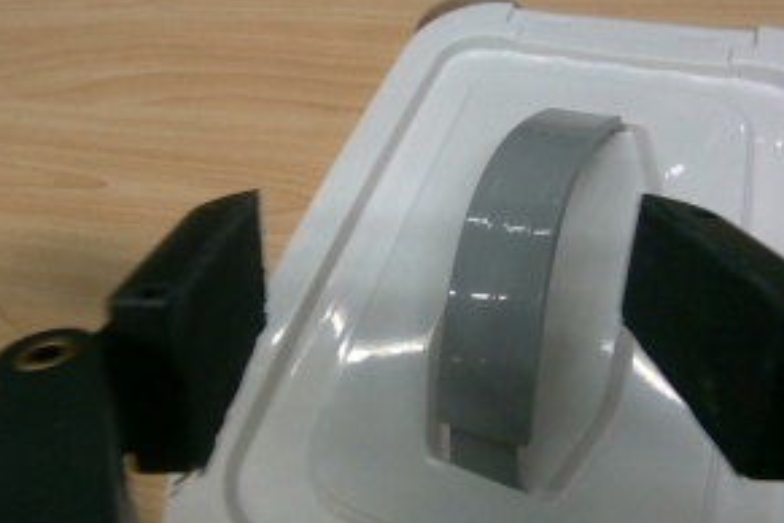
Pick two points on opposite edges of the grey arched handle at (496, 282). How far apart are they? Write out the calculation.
Actual span ~ 2.4 cm
Opposite edges: (453, 270), (546, 296)
Span in pixels = sqrt((546 - 453)**2 + (296 - 270)**2) = 97 px
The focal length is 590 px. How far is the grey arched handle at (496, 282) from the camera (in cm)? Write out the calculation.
Depth = focal length * actual span / span in pixels = 590 * 2.4 / 97 = 14.6 cm
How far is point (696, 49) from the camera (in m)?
0.225
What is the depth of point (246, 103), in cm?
26.4
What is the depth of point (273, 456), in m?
0.170
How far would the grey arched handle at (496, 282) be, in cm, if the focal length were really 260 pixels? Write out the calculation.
Depth = focal length * actual span / span in pixels = 260 * 2.4 / 97 = 6.4 cm
